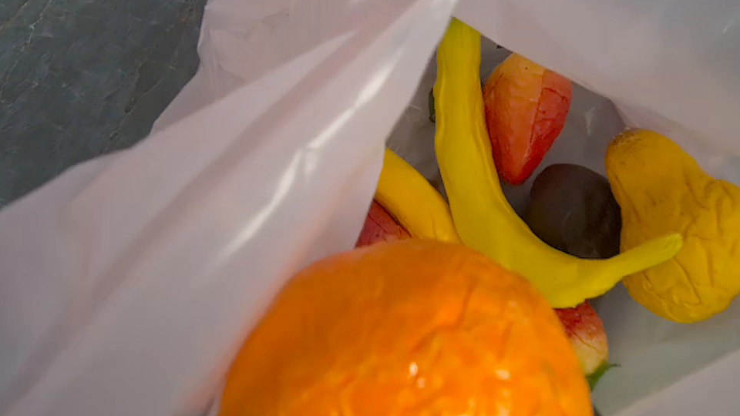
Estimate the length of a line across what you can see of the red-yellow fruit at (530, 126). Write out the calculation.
True size ≈ 4.4 cm
Opposite edges: (484, 105), (556, 139)
Apparent size = √((556 - 484)² + (139 - 105)²) = 80 px
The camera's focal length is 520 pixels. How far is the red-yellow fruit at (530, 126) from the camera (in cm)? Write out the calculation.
Depth = focal length × true size / apparent size = 520 × 4.4 / 80 = 28.6 cm
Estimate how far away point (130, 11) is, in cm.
34.4
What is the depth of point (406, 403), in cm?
6.4
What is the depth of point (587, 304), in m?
0.260
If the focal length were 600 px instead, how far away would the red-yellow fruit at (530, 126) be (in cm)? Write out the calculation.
Depth = focal length × true size / apparent size = 600 × 4.4 / 80 = 33.0 cm
